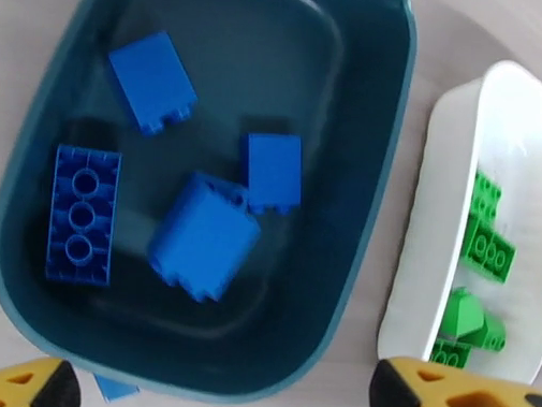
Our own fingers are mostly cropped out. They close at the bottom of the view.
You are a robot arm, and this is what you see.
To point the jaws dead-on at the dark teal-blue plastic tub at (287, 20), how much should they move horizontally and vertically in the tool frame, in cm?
5 cm right / 5 cm up
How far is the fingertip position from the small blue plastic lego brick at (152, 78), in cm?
16 cm
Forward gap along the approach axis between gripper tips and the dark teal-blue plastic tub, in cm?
22 cm
